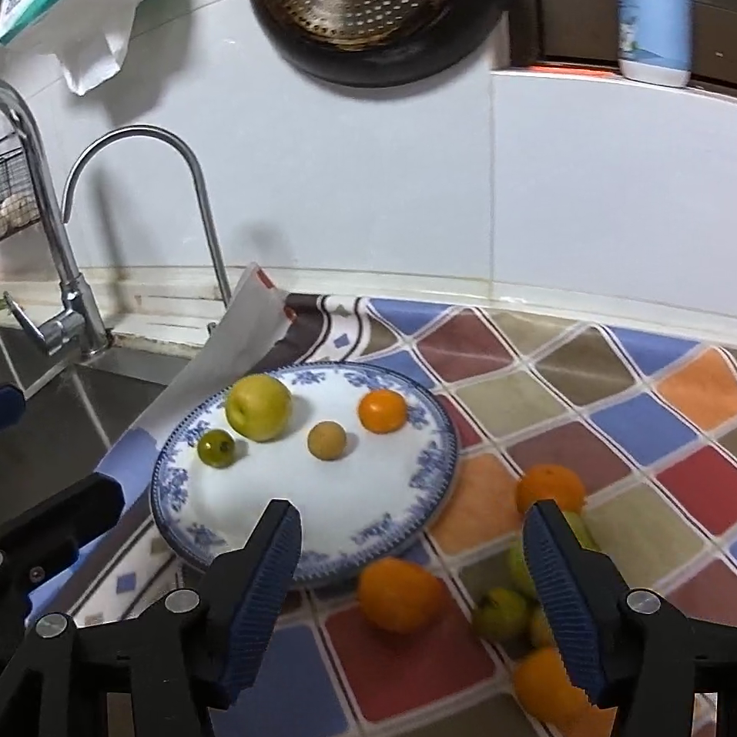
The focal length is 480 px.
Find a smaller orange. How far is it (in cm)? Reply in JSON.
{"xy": [381, 411], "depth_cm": 33.5}
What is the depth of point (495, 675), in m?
0.197
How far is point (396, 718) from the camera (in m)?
0.181
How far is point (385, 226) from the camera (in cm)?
41.7
